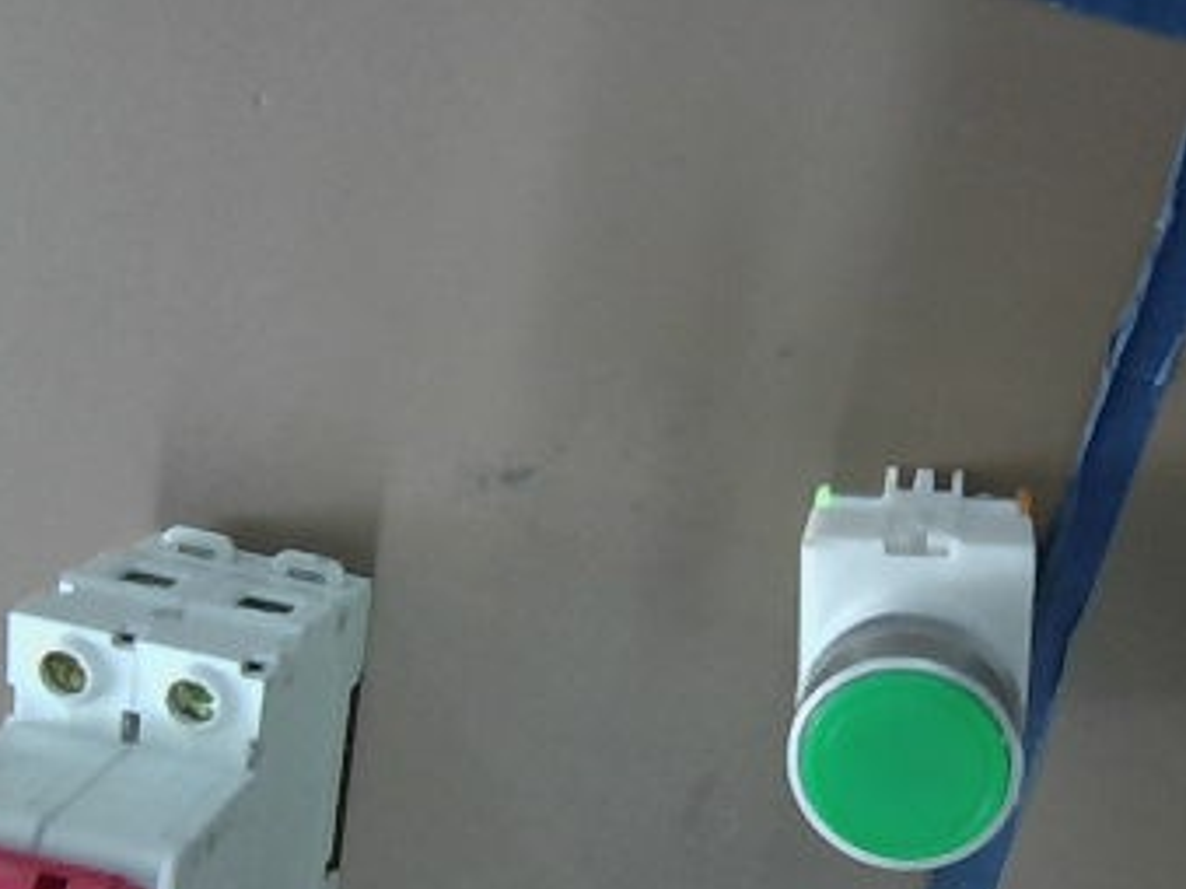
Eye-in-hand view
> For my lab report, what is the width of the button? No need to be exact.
26 mm.
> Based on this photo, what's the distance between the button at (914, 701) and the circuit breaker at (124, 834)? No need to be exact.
99 mm.
